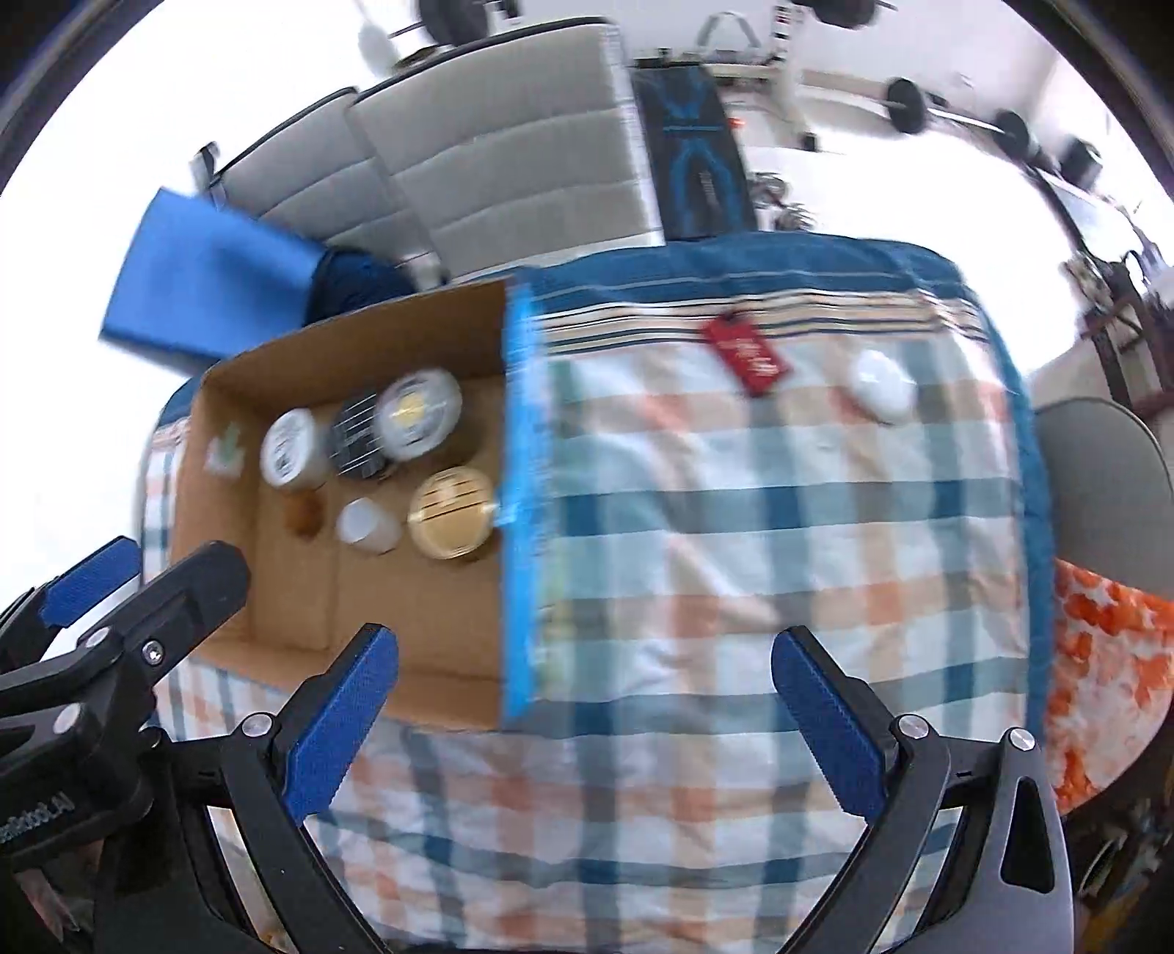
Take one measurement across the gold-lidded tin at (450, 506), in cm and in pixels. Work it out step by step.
Real span ≈ 6.9 cm
Edges: (446, 469), (456, 558)
Span in the image = √((456 − 446)² + (558 − 469)²) = 90 px
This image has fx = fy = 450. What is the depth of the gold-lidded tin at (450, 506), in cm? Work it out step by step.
Distance = focal length × real span / span in the image = 450 × 6.9 / 90 = 34.5 cm
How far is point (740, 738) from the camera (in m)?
0.28
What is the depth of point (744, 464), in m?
0.32
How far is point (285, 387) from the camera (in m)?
0.36
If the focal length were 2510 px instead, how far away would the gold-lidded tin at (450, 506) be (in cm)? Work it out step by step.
Distance = focal length × real span / span in the image = 2510 × 6.9 / 90 = 192.4 cm
